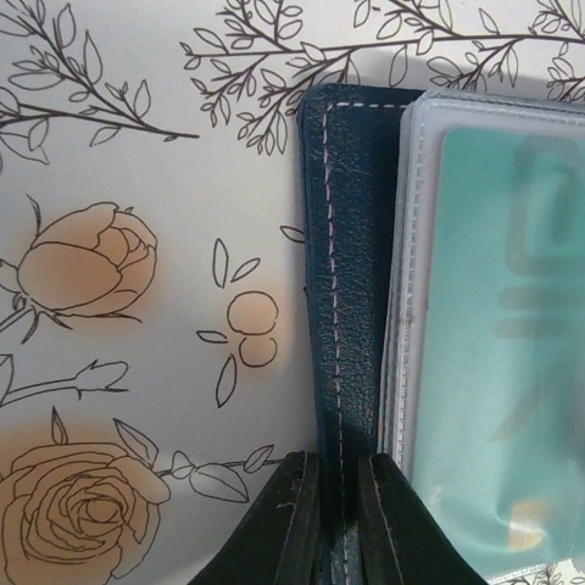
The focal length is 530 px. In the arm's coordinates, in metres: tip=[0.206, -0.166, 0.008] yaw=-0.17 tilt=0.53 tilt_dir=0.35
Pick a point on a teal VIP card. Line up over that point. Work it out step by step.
Teal VIP card: at (558, 207)
Where the gripper would land: (339, 481)
Gap right in the picture ~ 0.039 m
Gap up in the picture ~ 0.048 m
Picture right, in the arm's axes = (cos(yaw), sin(yaw)) = (cos(-0.17), sin(-0.17)) = (0.986, -0.169)
Picture up, in the arm's axes = (-sin(yaw), cos(yaw)) = (0.169, 0.986)
Move = gap right * picture right + gap up * picture up = 0.039 * (0.986, -0.169) + 0.048 * (0.169, 0.986) = (0.047, 0.041) m
New position = tip + move = (0.206, -0.166) + (0.047, 0.041) = (0.253, -0.125) m
Length of the move = sqrt(0.047**2 + 0.041**2) = 0.062 m
Lined up before moving (within 0.02 m)? 0.062 >= 0.02, so no
